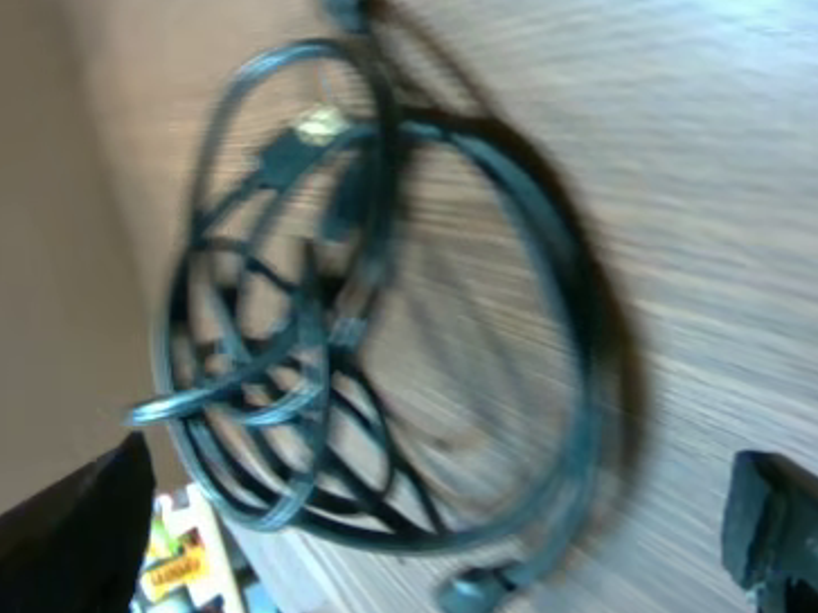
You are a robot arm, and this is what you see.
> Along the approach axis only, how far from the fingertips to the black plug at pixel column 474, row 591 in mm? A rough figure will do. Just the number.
61
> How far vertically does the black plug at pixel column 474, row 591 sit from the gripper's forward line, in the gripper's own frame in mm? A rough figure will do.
98 down
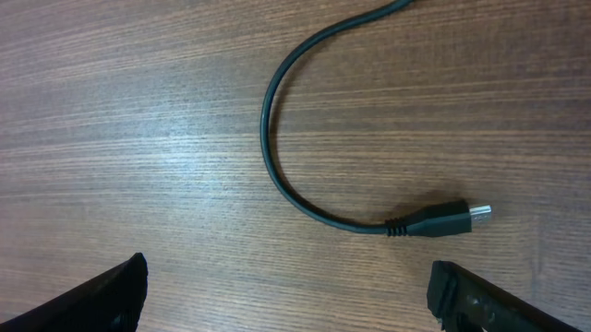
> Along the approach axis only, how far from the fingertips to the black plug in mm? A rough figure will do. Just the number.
56
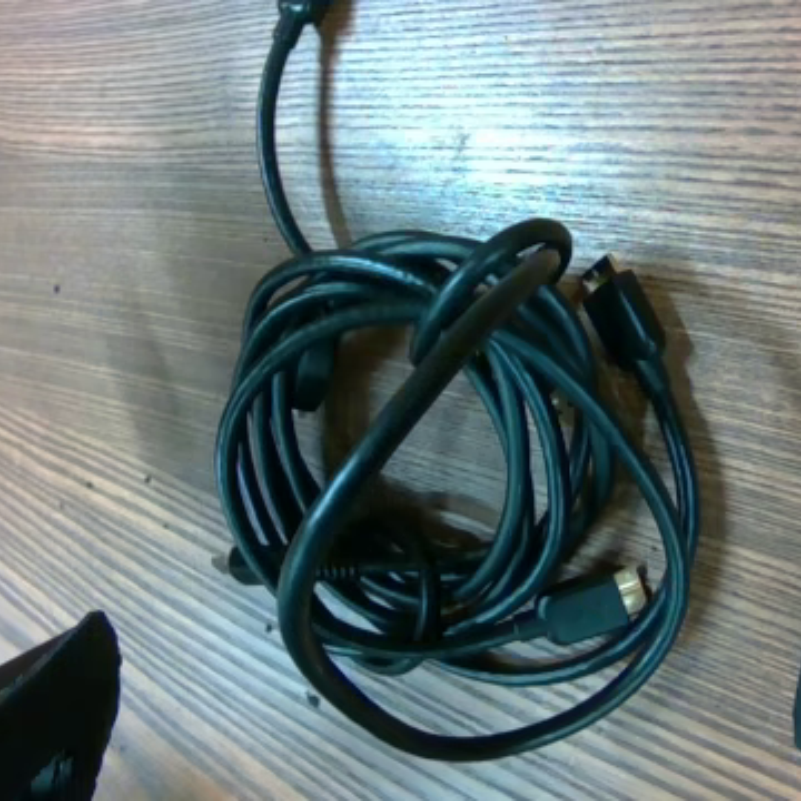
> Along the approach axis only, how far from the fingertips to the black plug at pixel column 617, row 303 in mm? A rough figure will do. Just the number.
93
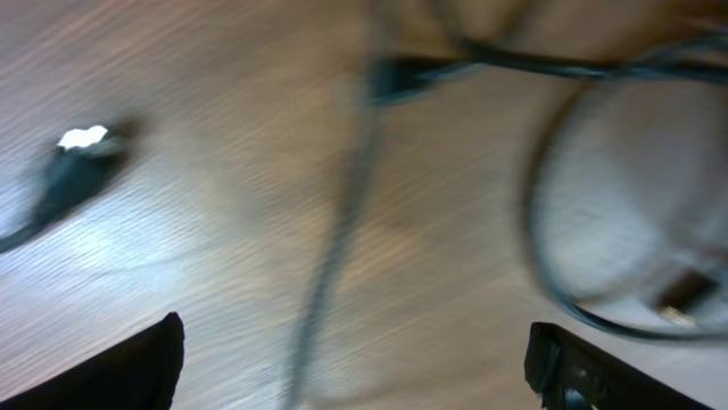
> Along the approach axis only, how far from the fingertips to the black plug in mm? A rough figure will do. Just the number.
69
